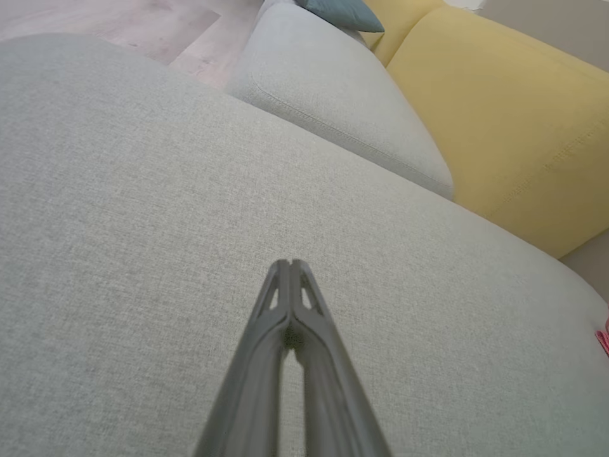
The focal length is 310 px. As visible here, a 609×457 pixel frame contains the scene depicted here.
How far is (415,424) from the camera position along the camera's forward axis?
20.2 cm

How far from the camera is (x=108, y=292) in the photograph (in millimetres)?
162

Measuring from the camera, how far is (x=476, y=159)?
2.561ft

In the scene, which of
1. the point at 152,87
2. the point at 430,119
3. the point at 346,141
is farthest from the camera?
the point at 430,119

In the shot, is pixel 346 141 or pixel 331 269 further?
pixel 346 141

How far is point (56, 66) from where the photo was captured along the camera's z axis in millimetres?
280

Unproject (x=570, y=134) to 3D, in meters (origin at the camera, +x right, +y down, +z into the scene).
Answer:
(0.514, -0.181, 0.612)

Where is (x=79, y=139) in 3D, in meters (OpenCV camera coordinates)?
(-0.169, -0.067, 0.224)

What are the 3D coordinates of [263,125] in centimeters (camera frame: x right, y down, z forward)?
(-5.0, -12.5, 38.2)

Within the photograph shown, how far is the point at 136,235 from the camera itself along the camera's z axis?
0.630 feet

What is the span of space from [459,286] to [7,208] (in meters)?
0.376

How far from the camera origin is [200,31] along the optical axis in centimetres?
163.9

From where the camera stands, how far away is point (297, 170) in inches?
13.11

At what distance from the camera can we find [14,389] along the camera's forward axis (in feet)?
0.396

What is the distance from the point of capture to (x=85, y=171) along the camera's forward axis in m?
0.206

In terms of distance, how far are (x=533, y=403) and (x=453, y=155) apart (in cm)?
71.2

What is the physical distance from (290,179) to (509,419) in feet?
0.917

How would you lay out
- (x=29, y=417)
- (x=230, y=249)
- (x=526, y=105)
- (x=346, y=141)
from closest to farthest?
(x=29, y=417) → (x=230, y=249) → (x=346, y=141) → (x=526, y=105)

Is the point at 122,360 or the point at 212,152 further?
the point at 212,152

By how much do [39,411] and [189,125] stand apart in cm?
25.7

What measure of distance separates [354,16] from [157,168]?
5.353ft

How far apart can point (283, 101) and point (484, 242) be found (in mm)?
416

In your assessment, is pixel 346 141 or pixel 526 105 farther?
pixel 526 105
